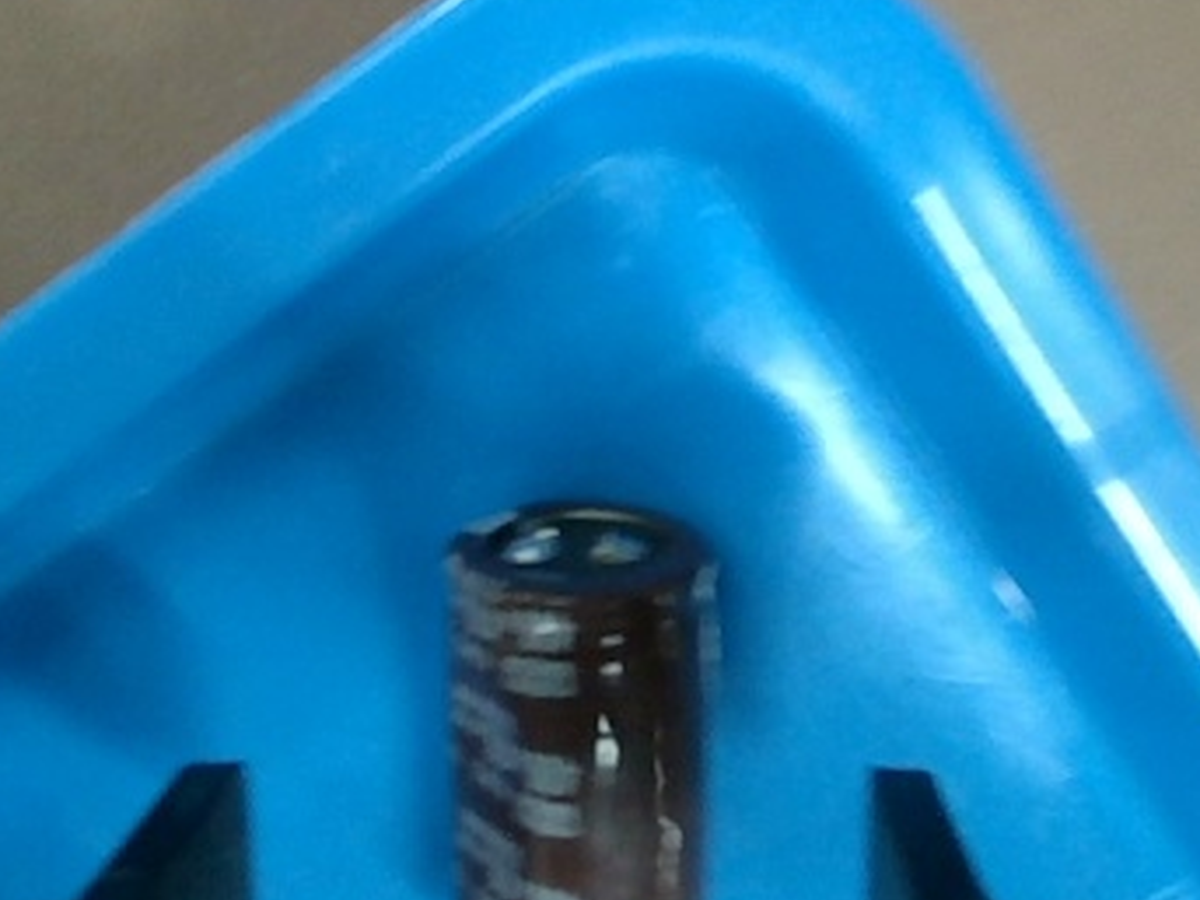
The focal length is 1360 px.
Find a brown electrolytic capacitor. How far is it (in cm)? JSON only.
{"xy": [582, 800], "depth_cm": 14.6}
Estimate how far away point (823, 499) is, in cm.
17.1
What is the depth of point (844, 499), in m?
0.17
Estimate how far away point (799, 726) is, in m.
0.18
